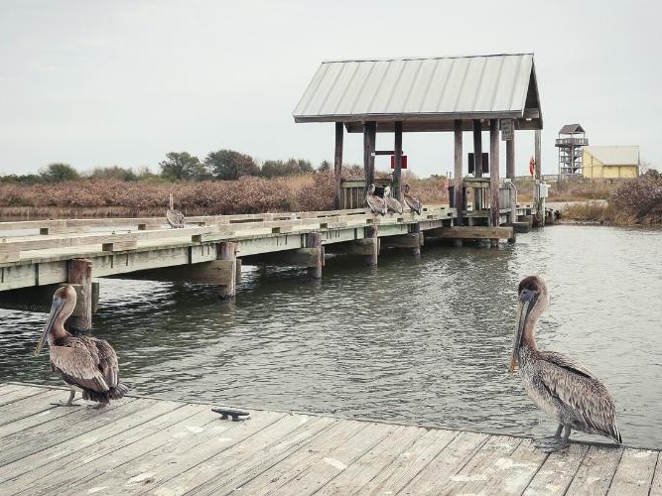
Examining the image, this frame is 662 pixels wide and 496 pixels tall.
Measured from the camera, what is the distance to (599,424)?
236 inches

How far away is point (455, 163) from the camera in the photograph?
3192cm

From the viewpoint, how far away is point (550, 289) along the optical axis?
21139 millimetres

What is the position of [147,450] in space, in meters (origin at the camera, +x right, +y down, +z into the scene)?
(-1.30, 1.44, 6.07)

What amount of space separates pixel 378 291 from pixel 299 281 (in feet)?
9.14

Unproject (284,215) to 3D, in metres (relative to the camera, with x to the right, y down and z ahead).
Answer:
(-1.45, -1.00, 26.53)

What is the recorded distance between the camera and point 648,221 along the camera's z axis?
155ft

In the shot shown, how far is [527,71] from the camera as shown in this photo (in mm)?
31856

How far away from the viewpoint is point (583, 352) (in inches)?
517

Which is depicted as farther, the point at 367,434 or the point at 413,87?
the point at 413,87

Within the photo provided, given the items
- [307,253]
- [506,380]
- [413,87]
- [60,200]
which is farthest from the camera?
[60,200]

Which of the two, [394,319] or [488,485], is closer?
[488,485]

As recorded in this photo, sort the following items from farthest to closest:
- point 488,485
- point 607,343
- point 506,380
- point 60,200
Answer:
1. point 60,200
2. point 607,343
3. point 506,380
4. point 488,485

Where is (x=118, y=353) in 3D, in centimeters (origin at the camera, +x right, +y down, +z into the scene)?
(-319, 159, 1283)

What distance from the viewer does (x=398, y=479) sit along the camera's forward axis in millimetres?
5442

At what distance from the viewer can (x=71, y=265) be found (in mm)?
13702

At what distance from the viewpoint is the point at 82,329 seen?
13409 mm

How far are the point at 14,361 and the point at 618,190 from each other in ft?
143

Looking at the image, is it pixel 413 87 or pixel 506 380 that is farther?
pixel 413 87

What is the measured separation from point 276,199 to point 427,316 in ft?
109

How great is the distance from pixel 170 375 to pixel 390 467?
621 cm

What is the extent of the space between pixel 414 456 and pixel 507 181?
99.7 ft

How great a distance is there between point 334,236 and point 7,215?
39.5 meters
